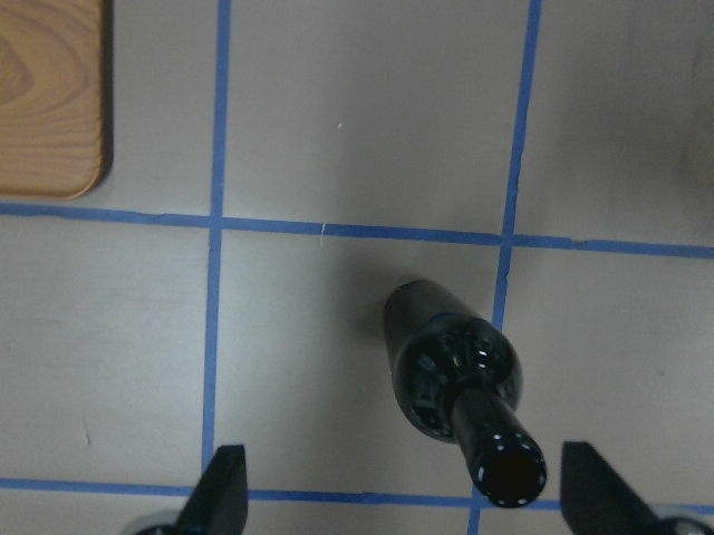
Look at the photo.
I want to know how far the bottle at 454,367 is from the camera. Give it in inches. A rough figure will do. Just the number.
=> 10
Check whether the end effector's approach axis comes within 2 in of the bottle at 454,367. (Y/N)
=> Y
